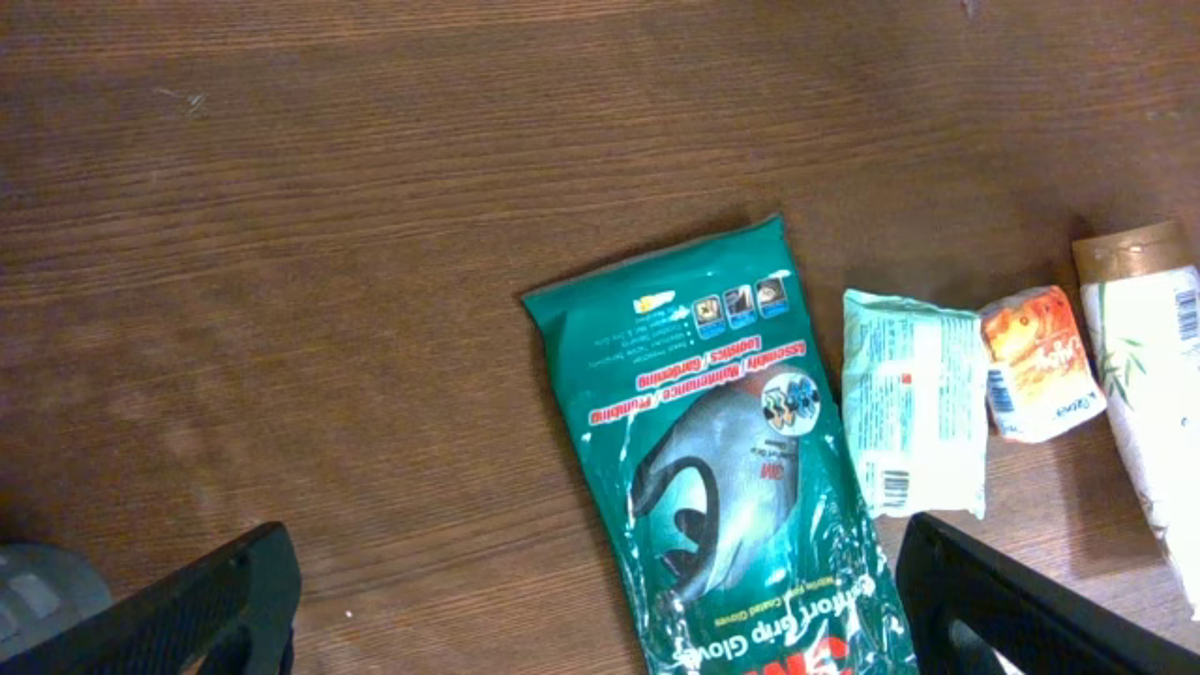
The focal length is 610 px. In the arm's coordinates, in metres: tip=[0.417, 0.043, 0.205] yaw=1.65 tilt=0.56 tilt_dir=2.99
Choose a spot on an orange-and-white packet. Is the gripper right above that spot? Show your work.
Orange-and-white packet: at (1043, 390)
Where the gripper would land: (537, 443)
Offset right in the image: about 0.270 m
Offset up in the image: about 0.029 m
Image right, in the arm's axes = (cos(yaw), sin(yaw)) = (cos(1.65), sin(1.65)) = (-0.079, 0.997)
Image up, in the arm's axes = (-sin(yaw), cos(yaw)) = (-0.997, -0.079)
Move = offset right * image right + offset up * image up = 0.270 * (-0.079, 0.997) + 0.029 * (-0.997, -0.079) = (-0.050, 0.267) m
New position = tip + move = (0.417, 0.043) + (-0.050, 0.267) = (0.367, 0.310) m
Distance to move = sqrt((-0.050)^2 + 0.267^2) = 0.272 m
Lined up (within 0.02 m)? 0.272 >= 0.02, so no
